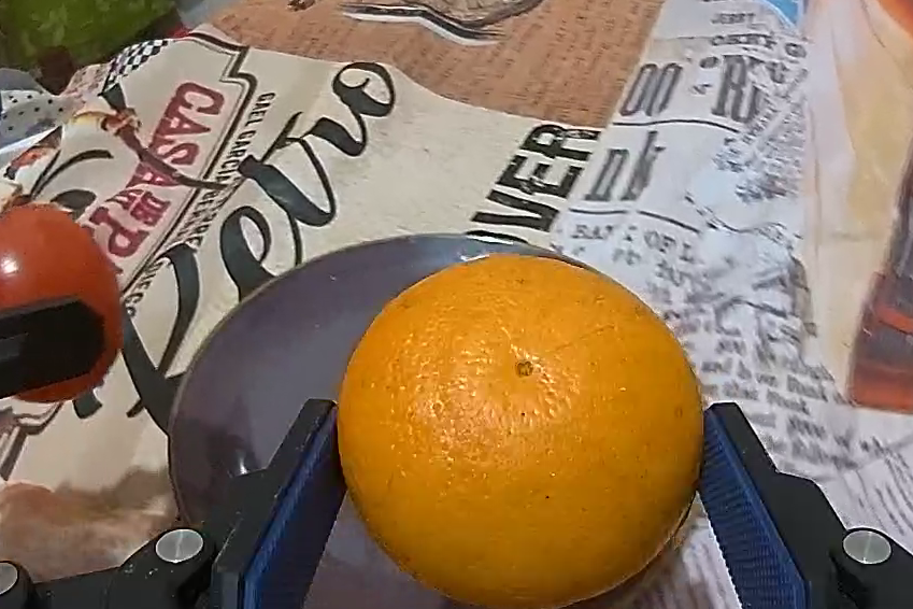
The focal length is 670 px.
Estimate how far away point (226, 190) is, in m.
0.359
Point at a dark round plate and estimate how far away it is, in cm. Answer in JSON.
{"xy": [282, 348], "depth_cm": 26.2}
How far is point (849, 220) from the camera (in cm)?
29.8
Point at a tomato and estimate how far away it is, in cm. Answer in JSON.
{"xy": [26, 255], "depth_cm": 12.2}
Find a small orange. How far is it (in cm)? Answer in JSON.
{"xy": [522, 411], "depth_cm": 9.4}
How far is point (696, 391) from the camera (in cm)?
11.0
